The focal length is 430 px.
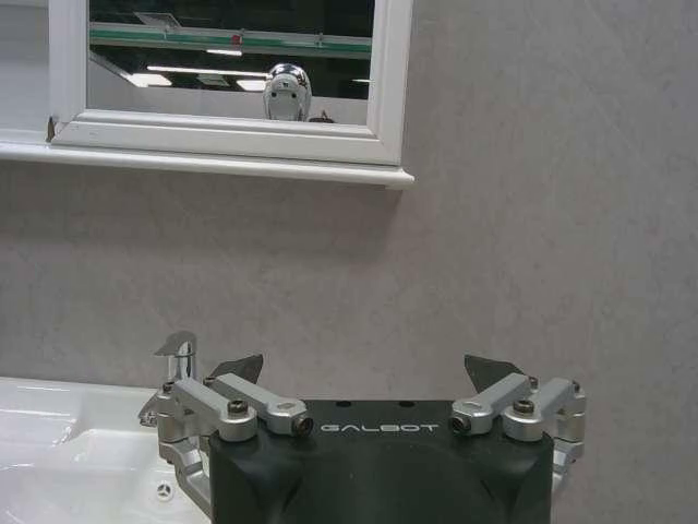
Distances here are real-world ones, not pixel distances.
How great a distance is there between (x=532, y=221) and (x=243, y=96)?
0.476 meters

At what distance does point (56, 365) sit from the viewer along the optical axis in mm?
730

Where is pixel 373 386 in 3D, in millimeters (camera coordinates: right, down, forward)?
(51, 205, 712)

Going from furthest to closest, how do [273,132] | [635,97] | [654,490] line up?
[654,490] → [635,97] → [273,132]

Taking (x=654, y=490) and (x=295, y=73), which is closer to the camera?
(x=295, y=73)

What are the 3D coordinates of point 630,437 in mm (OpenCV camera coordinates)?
(481, 290, 705)

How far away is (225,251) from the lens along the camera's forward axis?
2.282 feet

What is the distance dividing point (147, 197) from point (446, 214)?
0.483 meters

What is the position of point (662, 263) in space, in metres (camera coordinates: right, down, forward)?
(0.508, -0.001, 0.670)

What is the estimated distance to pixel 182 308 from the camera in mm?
709

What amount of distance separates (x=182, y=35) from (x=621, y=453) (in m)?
0.945

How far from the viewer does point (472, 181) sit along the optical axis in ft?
2.195

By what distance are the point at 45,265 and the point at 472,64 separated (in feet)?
2.517

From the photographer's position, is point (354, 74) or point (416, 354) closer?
point (354, 74)

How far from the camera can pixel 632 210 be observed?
0.663 meters

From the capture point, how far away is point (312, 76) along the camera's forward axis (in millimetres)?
587

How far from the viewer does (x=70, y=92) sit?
56.6 centimetres

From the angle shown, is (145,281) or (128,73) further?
(145,281)

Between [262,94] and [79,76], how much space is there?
0.795 feet

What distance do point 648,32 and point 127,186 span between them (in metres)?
0.842

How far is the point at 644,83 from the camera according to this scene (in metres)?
0.643

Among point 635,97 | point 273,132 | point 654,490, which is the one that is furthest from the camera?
point 654,490

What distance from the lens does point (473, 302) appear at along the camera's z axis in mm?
690
